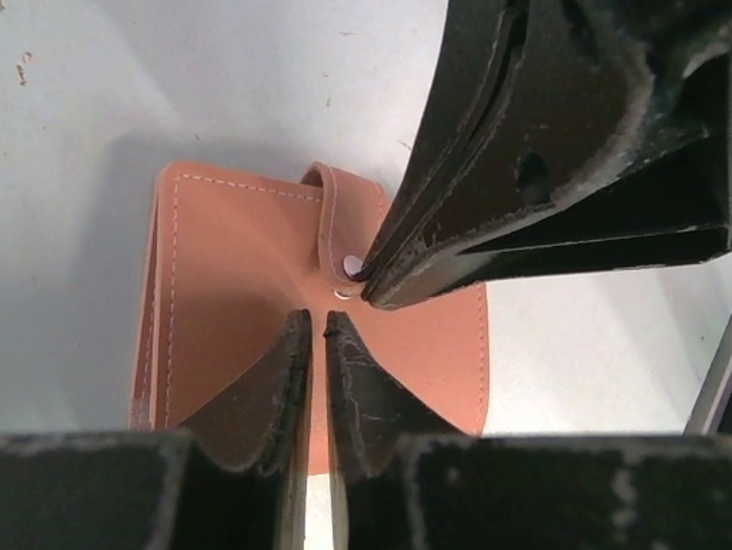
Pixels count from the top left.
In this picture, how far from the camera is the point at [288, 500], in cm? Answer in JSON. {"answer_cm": 7.2}
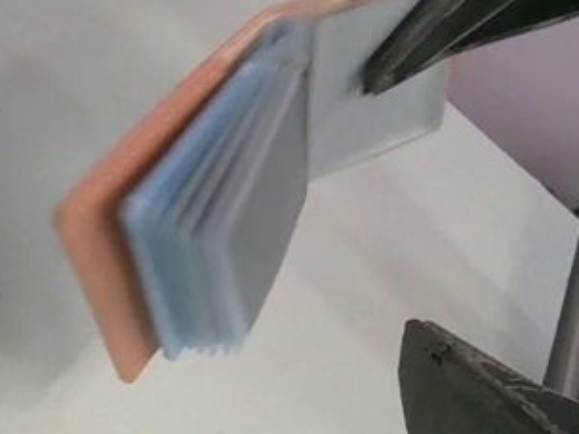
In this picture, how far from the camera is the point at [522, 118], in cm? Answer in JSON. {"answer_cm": 73.5}
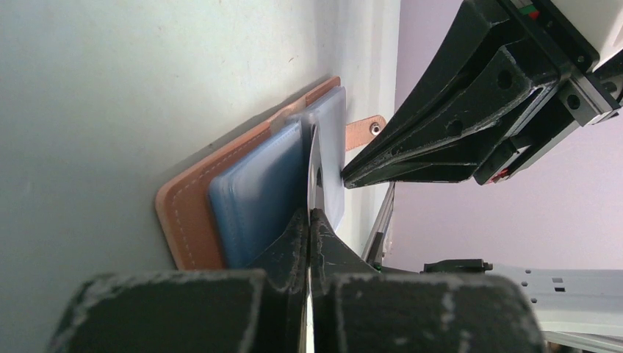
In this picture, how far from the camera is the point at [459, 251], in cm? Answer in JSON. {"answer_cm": 70.0}
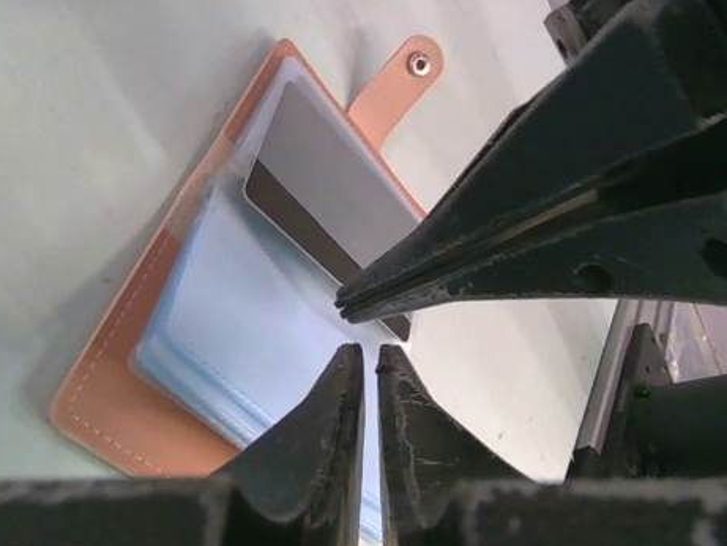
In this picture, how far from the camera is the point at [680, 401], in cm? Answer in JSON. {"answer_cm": 40.7}
